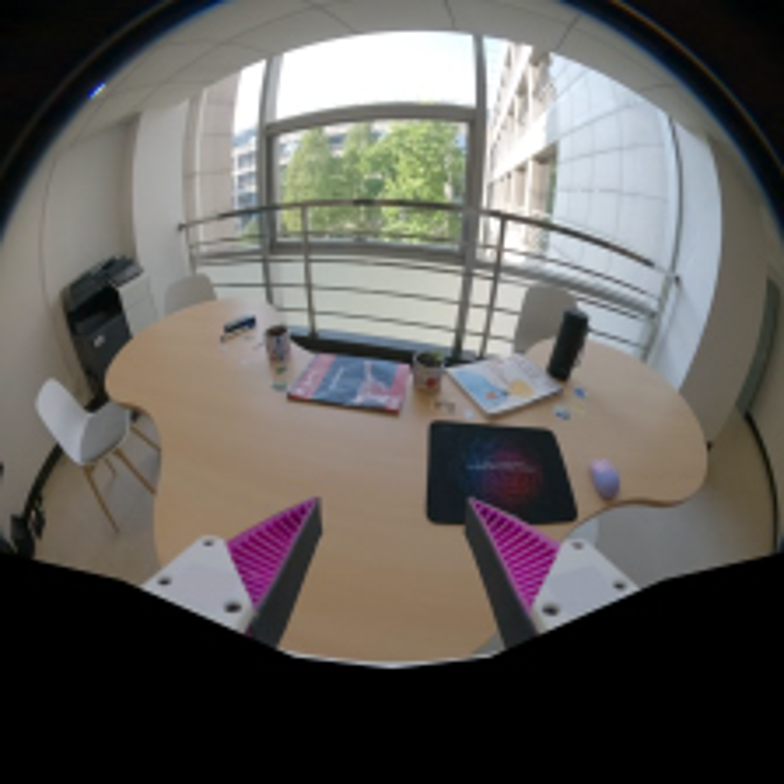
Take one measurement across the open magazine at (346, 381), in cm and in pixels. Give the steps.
Actual span ≈ 26.7 cm
Endpoints: (304, 377), (405, 388)
Apparent span = sqrt((405 - 304)^2 + (388 - 377)^2) = 102 px
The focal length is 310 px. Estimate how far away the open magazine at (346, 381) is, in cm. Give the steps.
Depth = focal length * actual span / apparent span = 310 * 26.7 / 102 = 81.1 cm
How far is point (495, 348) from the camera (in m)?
2.066
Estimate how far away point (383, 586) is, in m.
0.388
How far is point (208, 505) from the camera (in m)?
0.467
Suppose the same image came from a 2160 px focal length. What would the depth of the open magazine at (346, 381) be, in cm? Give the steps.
Depth = focal length * actual span / apparent span = 2160 * 26.7 / 102 = 565.4 cm
